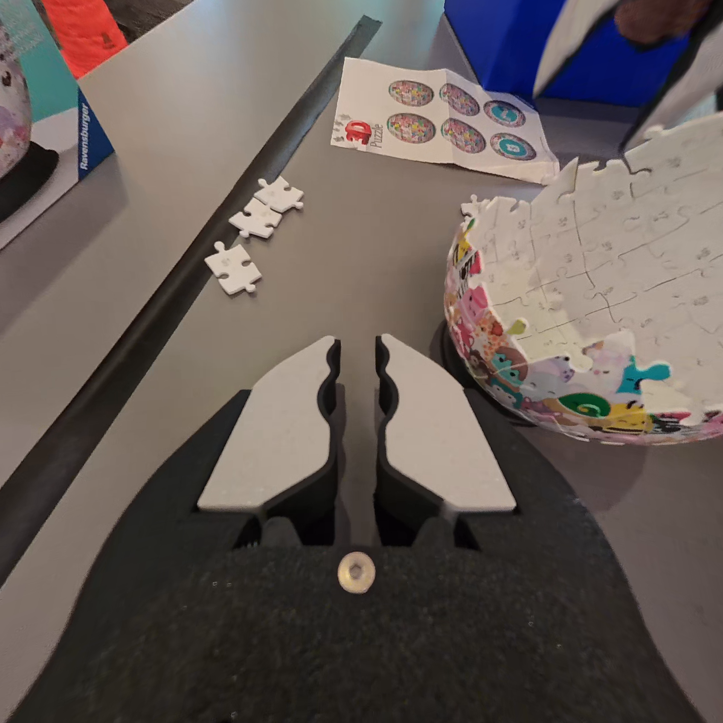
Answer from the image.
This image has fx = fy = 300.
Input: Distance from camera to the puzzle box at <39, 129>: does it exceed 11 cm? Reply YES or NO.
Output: YES
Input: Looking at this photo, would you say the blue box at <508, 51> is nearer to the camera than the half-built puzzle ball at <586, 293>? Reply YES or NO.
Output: NO
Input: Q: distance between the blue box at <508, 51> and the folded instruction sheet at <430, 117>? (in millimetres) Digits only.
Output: 106
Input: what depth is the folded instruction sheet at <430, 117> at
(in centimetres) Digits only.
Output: 28.9
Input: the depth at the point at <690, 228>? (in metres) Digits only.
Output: 0.141
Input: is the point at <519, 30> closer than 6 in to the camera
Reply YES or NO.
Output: NO
